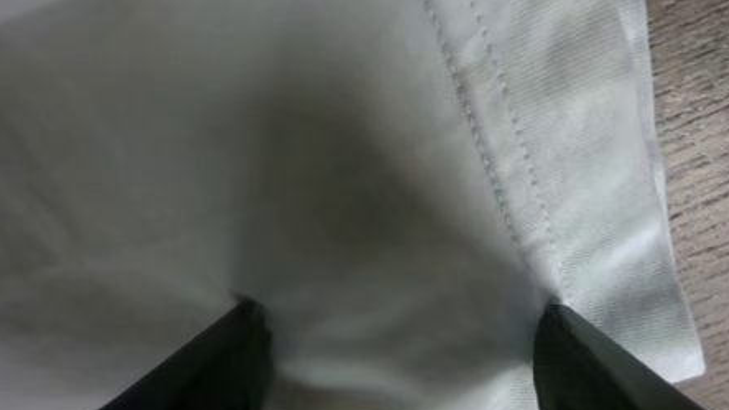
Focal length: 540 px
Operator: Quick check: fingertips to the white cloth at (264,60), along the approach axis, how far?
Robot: 0.7 centimetres
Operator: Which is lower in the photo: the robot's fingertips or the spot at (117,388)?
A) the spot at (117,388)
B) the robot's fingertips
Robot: A
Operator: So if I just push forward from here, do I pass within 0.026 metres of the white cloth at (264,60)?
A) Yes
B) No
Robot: B
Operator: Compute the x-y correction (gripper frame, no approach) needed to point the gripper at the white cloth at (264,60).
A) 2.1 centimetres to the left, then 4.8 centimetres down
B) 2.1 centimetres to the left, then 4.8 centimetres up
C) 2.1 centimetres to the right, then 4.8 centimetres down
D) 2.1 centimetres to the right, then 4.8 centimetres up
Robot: B
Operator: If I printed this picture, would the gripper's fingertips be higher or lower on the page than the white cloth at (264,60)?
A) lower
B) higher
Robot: A
